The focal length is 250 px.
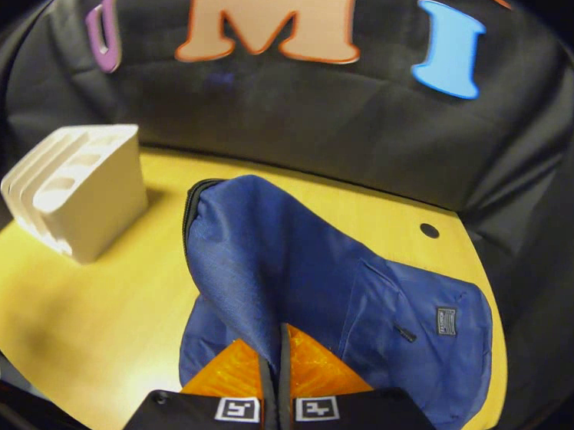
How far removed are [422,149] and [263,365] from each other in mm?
539

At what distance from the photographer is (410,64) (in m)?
0.352

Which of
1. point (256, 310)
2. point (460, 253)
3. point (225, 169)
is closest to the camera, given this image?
point (256, 310)

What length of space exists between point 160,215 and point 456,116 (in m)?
0.657

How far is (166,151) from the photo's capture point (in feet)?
2.081

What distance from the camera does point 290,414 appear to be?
2.27 inches

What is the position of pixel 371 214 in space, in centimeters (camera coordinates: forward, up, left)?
(51.0, 0.3, -18.2)

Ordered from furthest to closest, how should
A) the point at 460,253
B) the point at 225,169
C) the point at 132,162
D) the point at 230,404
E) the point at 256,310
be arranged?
the point at 225,169
the point at 460,253
the point at 132,162
the point at 256,310
the point at 230,404

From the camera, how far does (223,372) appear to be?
3.26 inches

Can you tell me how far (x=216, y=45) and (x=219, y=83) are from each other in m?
0.101

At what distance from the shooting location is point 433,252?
0.444 metres

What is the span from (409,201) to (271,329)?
570mm

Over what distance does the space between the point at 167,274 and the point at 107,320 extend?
0.402ft

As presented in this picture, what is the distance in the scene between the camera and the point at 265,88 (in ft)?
1.428

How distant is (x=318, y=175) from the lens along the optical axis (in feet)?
1.920

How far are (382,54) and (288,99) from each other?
0.739 ft

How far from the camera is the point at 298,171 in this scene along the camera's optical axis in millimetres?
595

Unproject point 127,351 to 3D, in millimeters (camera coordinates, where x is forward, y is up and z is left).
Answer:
(204, -184, 192)

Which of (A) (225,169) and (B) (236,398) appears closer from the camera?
(B) (236,398)

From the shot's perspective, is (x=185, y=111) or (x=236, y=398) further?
(x=185, y=111)

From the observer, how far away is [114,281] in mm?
284

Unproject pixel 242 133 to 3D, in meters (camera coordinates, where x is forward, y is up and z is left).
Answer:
(0.523, 0.210, 0.098)

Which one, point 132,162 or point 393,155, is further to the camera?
point 393,155
